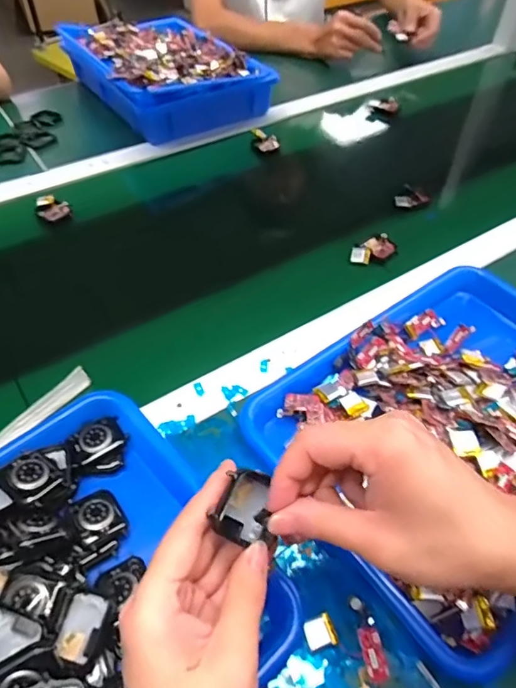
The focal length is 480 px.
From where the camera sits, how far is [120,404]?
0.401 metres

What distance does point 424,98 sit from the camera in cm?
116.7

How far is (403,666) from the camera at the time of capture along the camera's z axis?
1.035 ft

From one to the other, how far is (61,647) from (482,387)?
1.250 feet

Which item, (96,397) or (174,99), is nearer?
(96,397)

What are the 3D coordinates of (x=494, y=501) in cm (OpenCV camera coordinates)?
(11.5, 7.7, 23.3)

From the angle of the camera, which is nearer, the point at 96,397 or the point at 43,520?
the point at 43,520

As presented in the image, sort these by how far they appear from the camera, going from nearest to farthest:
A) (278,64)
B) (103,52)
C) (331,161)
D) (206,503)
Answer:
1. (206,503)
2. (103,52)
3. (278,64)
4. (331,161)

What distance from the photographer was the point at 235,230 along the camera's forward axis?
132.5 centimetres

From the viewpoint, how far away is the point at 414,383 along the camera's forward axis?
0.422 meters

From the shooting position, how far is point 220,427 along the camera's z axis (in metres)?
0.423

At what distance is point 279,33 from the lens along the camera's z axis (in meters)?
0.961

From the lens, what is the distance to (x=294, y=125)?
4.522 ft

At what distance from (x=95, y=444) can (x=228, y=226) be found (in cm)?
101.6

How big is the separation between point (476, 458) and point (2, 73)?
2.928 ft

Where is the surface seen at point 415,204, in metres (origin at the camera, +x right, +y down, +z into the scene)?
(0.208, -0.183, 0.632)

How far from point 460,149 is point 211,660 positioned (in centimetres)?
132.8

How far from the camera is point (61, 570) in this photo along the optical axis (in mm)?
321

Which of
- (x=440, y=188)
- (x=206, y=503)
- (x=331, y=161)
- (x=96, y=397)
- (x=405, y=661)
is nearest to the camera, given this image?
(x=206, y=503)

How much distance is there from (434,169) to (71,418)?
1248 mm

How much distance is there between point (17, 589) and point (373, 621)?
237mm

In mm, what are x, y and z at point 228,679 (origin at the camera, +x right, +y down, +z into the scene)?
(-13, 148, 212)
